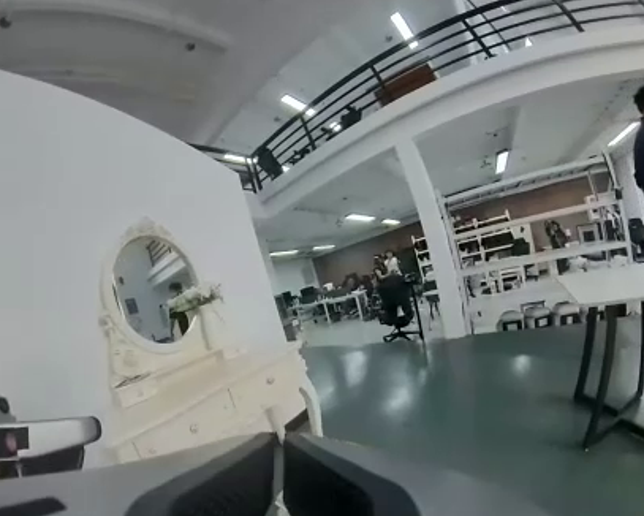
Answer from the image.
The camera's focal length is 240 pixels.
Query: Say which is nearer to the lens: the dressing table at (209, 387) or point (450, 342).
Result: The dressing table at (209, 387) is nearer the lens.
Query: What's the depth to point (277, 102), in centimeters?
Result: Close to 439.5 cm.
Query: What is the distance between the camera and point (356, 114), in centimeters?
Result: Estimated at 347.6 cm.
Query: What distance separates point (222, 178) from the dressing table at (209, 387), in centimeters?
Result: 144.6 cm or so.
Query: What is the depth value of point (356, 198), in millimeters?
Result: About 4921 mm.
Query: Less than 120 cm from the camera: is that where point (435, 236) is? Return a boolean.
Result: False
